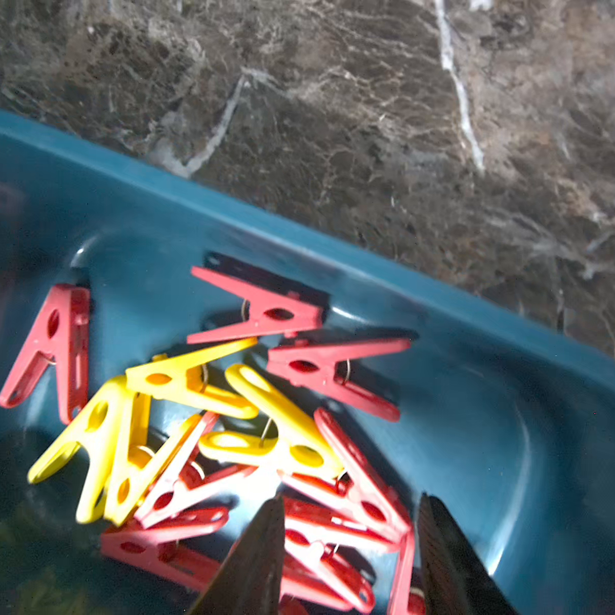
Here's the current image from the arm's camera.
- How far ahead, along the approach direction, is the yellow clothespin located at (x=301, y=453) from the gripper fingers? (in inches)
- 1.4 inches ahead.
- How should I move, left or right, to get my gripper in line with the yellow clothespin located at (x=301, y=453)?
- The answer is left.
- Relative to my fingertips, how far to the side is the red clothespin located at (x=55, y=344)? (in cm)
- Close to 12.4 centimeters left.
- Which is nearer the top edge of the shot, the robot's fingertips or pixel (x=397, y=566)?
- The robot's fingertips are closer to the top edge than pixel (x=397, y=566).
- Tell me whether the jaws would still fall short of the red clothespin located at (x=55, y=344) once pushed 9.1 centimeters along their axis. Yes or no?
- no
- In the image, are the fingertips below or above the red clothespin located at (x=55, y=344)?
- The fingertips appear below the red clothespin located at (x=55, y=344) in the image.
